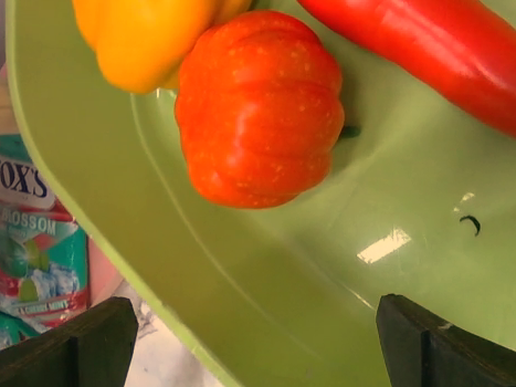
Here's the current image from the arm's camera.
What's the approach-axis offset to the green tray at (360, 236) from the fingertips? Only counting the approach direction, the green tray at (360, 236) is forward of the fingertip plane by 6.4 centimetres.
